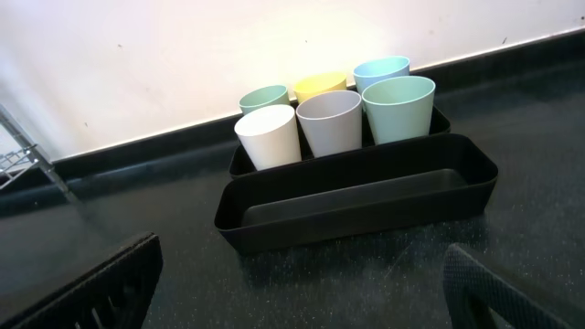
<question>Suppose a robot must pull the black tray at (417, 181), not push it, so it lines up with the image centre. Which side of the black tray at (417, 181) should the gripper hold, left or right? Return JSON.</question>
<answer>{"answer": "left"}</answer>
<question>Should a person facing the camera turn right to look at the teal cup at (407, 115)? Return JSON.</question>
<answer>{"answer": "no"}</answer>
